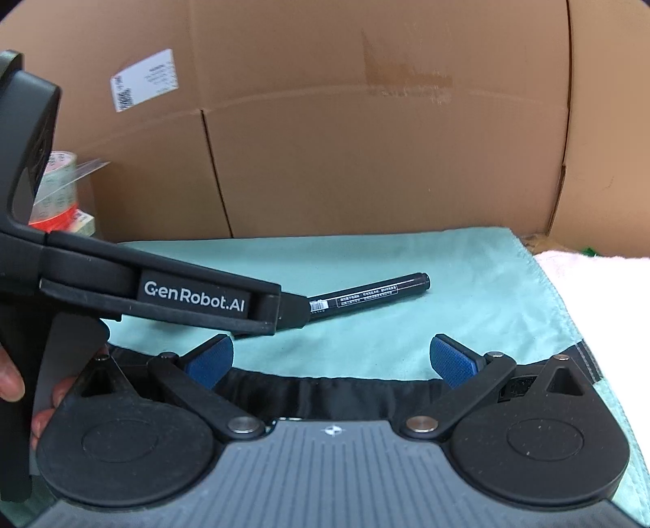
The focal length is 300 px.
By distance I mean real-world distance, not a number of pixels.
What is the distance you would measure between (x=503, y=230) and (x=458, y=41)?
14.6cm

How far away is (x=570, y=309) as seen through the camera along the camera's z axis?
0.456ft

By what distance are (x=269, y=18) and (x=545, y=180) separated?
0.760 feet

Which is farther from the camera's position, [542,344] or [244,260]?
[244,260]

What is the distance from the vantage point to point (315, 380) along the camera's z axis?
132 mm

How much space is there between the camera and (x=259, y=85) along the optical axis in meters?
0.17

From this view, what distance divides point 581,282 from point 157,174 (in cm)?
33.5

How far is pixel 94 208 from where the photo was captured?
243 millimetres

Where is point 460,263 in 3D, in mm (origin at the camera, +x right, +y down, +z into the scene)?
(87, -6, 194)

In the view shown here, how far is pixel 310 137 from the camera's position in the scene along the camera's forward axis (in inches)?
7.64

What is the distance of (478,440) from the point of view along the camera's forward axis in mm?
51

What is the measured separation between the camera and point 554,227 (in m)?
0.21

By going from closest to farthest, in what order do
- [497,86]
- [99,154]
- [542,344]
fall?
[542,344], [497,86], [99,154]

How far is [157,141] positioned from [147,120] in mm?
21

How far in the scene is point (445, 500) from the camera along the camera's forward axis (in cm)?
3.8

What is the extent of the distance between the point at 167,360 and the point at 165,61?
21.4 cm

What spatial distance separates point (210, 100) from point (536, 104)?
23.3 centimetres

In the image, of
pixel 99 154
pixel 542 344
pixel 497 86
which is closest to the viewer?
pixel 542 344

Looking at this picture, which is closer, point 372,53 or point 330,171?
point 372,53

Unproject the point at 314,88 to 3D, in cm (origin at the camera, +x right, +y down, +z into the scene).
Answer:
(-1.2, -12.1, 17.4)

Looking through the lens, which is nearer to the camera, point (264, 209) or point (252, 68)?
point (252, 68)

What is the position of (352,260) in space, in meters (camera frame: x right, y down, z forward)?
(0.014, -0.009, 0.212)

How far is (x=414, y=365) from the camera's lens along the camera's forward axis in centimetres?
13.3
